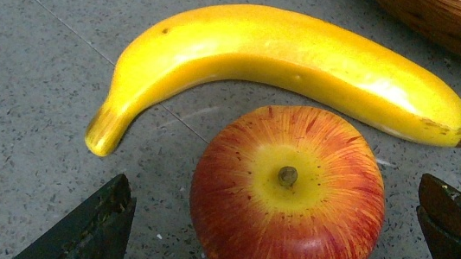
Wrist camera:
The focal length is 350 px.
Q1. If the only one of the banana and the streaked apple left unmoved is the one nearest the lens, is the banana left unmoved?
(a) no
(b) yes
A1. (a)

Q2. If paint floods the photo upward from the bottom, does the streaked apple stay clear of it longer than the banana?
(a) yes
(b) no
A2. (b)

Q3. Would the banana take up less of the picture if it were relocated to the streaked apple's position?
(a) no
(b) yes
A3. (a)

